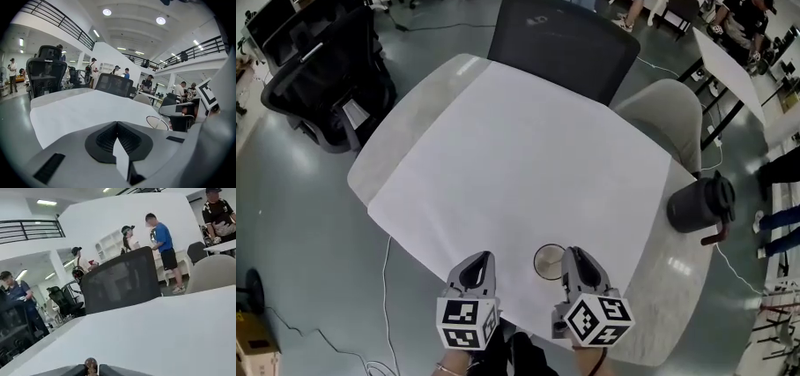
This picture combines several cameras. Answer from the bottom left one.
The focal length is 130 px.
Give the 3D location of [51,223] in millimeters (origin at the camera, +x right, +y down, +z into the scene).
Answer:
(-2284, -2202, 4201)

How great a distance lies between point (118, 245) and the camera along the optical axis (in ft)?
11.65

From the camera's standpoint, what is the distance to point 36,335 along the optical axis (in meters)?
0.84

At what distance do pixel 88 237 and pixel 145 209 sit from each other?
5.842 ft

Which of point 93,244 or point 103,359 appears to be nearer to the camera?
point 103,359

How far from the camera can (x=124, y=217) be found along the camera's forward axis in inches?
129.62

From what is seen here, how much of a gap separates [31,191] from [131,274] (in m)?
5.29

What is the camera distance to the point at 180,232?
114.46 inches

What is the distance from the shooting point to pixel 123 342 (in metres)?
0.32

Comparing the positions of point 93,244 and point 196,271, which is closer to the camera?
point 196,271

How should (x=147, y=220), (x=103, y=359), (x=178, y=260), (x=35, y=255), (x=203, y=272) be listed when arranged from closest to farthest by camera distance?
1. (x=103, y=359)
2. (x=203, y=272)
3. (x=147, y=220)
4. (x=178, y=260)
5. (x=35, y=255)

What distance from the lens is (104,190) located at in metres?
5.58

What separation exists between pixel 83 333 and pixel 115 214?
3.50 m

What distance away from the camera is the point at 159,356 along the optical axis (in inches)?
8.70

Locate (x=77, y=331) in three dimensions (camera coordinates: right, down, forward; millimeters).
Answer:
(-177, 216, 522)

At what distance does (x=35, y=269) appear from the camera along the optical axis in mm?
4469

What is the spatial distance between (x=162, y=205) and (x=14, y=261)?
402.4 centimetres

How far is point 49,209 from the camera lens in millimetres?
4372

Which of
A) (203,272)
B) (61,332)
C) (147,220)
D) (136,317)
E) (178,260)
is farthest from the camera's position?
(178,260)

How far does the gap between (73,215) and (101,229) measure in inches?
46.05

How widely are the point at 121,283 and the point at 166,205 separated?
3.08 m

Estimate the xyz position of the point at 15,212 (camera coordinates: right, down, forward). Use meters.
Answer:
(-3.098, -2.402, 3.219)

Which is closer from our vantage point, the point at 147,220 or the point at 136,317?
the point at 136,317
